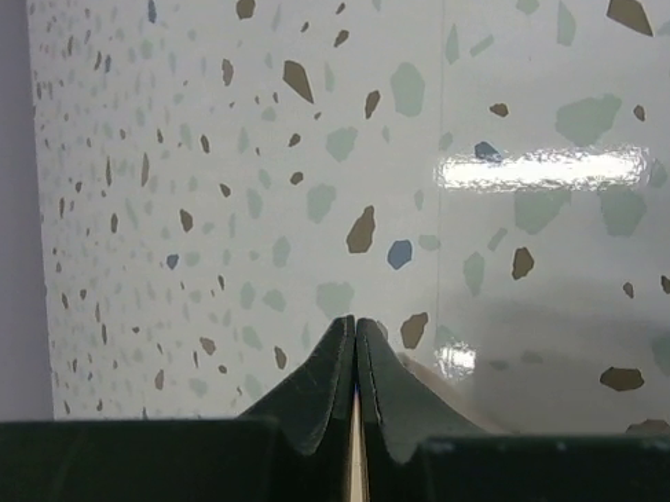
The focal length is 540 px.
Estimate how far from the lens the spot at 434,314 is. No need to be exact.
I'd estimate 23 centimeters.
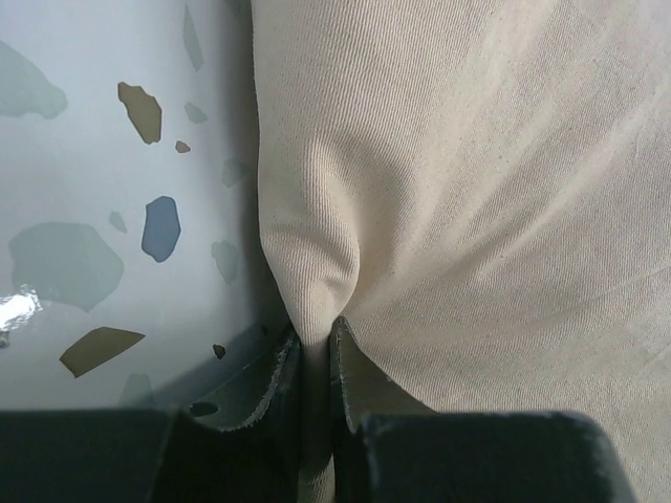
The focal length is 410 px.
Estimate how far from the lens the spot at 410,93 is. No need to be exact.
I'd estimate 11 centimeters.
